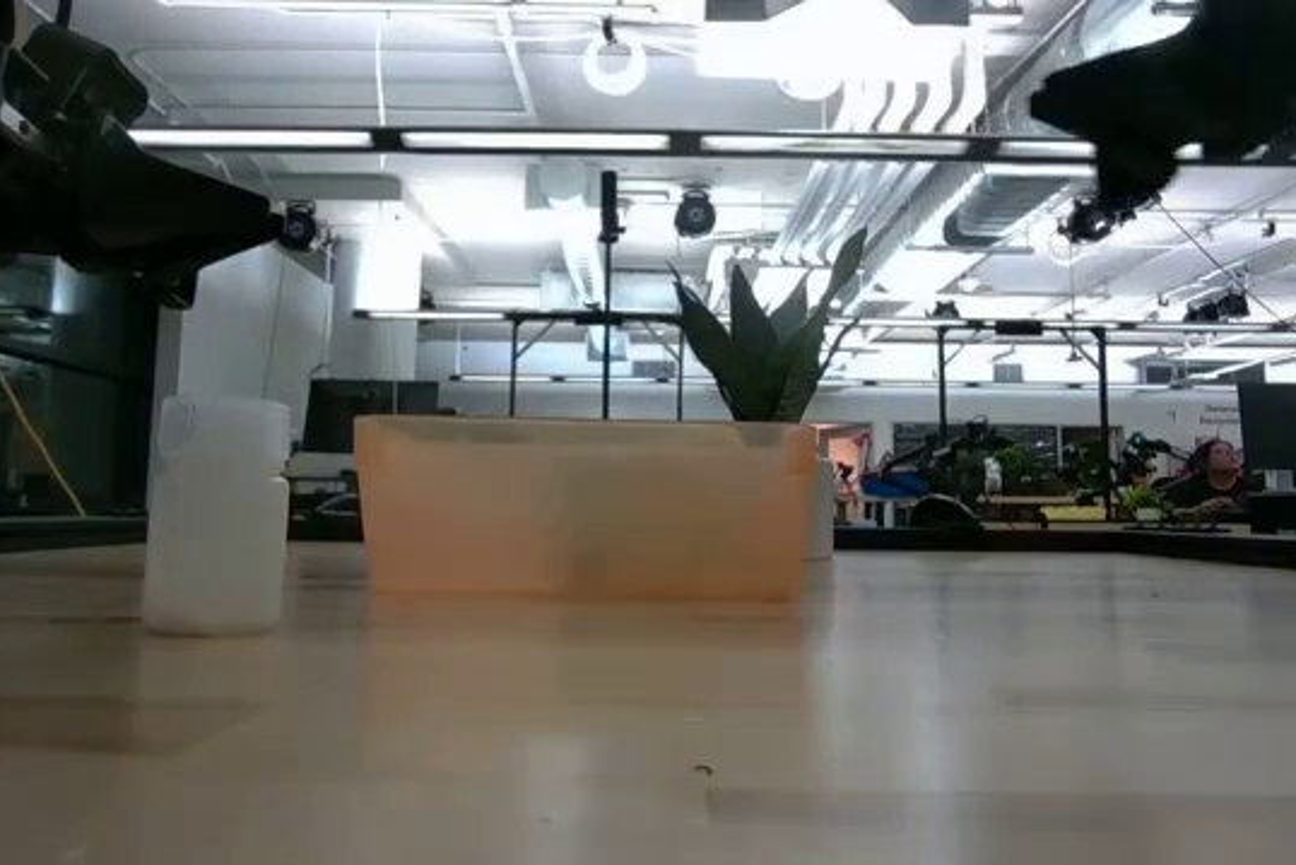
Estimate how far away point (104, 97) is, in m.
0.408
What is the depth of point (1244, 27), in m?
0.328
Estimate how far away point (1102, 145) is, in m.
0.387
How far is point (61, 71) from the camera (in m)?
0.382
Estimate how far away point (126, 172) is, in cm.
37.5
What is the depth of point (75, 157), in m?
0.353
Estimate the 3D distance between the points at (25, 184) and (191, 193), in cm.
7.3
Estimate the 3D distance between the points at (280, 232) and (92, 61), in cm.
11.6
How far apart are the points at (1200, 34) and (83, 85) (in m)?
0.526
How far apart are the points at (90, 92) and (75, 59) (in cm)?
1.8
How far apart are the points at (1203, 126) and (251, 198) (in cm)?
44.5
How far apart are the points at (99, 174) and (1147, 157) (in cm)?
50.0
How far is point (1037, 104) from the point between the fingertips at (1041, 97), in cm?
0.6
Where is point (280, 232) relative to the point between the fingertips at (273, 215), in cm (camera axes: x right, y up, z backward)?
-0.2, -0.6, -1.3
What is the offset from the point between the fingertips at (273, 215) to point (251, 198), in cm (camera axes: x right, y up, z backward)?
-0.2, 0.3, 1.8
